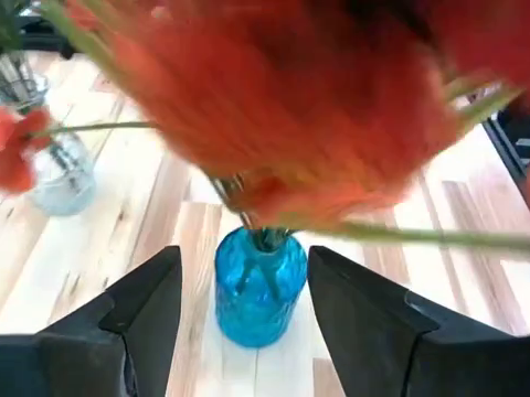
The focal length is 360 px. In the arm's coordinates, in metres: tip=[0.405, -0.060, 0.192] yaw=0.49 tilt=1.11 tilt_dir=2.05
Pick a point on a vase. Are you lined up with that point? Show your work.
Vase: at (261, 283)
Spot straight below the gripper: below the picture
Offset right in the picture ~ 0.023 m
Offset up in the picture ~ 0.059 m
Picture right, in the arm's axes = (cos(yaw), sin(yaw)) = (cos(0.49), sin(0.49)) = (0.882, 0.471)
Picture up, in the arm's axes = (-sin(yaw), cos(yaw)) = (-0.471, 0.882)
Move = offset right * picture right + offset up * picture up = 0.023 * (0.882, 0.471) + 0.059 * (-0.471, 0.882) = (-0.008, 0.063) m
Goal = tip + move = (0.405, -0.060) + (-0.008, 0.063) = (0.397, 0.003) m
Length of the move = sqrt((-0.008)**2 + 0.063**2) = 0.064 m
Lined up (within 0.02 m)? 0.064 >= 0.02, so no
